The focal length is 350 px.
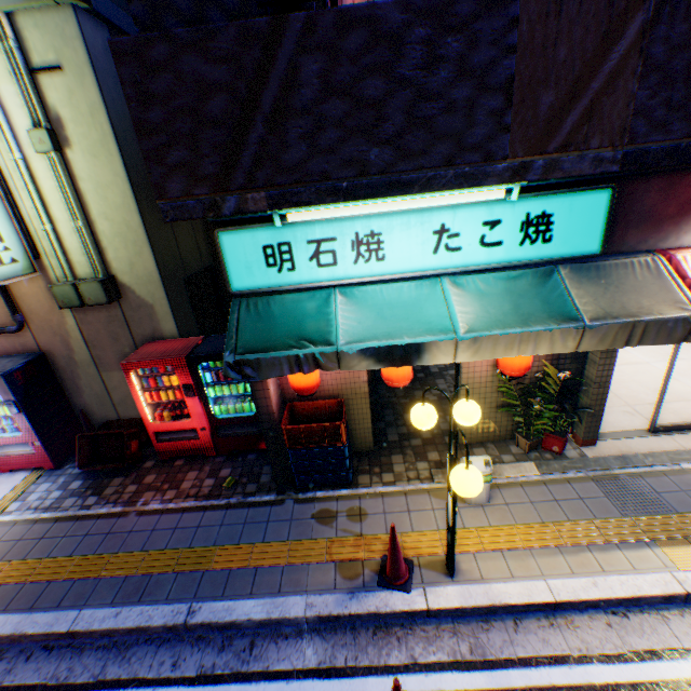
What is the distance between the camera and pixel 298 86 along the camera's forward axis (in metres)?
2.53

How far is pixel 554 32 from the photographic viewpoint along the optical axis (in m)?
2.40

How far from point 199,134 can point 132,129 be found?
4.24 metres

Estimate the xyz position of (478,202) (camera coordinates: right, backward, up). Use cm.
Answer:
(146, -377, 156)

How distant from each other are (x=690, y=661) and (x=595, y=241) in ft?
14.2

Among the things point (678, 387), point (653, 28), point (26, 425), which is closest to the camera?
point (653, 28)

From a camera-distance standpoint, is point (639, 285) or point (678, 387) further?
point (678, 387)

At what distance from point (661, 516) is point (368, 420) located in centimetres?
408

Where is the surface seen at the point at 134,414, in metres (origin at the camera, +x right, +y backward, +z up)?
(-4.42, -7.24, -1.44)

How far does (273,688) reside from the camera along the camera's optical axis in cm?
349

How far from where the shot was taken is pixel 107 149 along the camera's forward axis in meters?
5.25

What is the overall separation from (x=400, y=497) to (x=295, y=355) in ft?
9.63

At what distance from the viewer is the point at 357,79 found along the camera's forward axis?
8.25 ft

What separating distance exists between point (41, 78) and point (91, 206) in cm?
170

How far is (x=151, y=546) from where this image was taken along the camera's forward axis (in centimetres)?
488

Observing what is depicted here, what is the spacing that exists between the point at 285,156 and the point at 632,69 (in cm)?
259

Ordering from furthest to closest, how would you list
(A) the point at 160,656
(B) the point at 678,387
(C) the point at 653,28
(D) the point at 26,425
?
(B) the point at 678,387 → (D) the point at 26,425 → (A) the point at 160,656 → (C) the point at 653,28

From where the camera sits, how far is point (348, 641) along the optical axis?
3771 millimetres

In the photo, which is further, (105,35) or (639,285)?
(105,35)

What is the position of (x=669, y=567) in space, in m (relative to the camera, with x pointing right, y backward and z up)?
(3.69, -3.93, -2.52)

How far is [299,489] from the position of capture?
5.57 metres

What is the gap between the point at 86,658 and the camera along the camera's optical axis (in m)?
3.89

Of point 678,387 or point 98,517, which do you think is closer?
point 98,517
